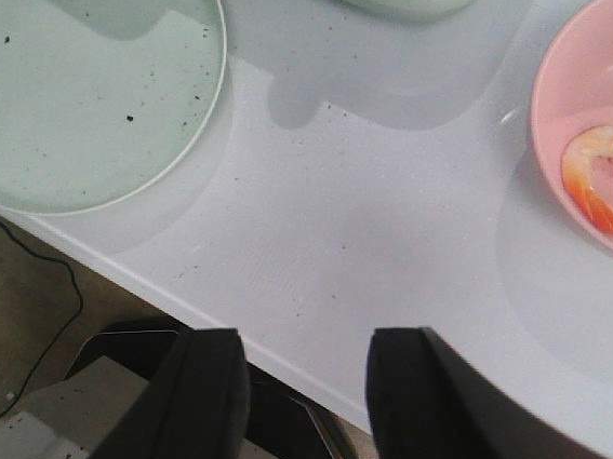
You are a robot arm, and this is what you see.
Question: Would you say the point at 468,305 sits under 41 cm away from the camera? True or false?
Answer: true

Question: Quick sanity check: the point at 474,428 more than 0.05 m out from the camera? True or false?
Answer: true

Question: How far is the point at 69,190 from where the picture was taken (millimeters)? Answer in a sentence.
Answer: The point at 69,190 lies at roughly 304 mm from the camera.

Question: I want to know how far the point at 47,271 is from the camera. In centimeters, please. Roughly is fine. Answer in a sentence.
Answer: The camera is separated from the point at 47,271 by 112 cm.

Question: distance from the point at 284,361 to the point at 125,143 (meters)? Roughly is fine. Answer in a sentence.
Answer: The Euclidean distance from the point at 284,361 to the point at 125,143 measures 0.15 m.

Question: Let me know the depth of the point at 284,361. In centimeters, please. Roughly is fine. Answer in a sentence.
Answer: The distance between the lens and the point at 284,361 is 28 cm.

